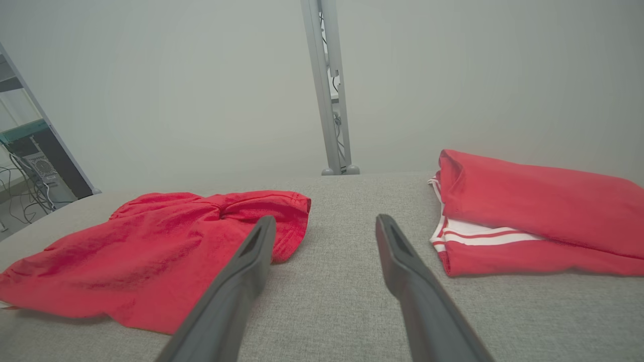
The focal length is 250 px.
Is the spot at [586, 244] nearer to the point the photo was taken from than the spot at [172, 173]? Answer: Yes
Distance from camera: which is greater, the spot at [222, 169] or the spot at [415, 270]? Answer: spot at [222, 169]
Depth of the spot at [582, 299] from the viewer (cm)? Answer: 17.3
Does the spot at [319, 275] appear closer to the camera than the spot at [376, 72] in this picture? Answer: Yes
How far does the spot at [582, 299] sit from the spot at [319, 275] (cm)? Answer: 20.3
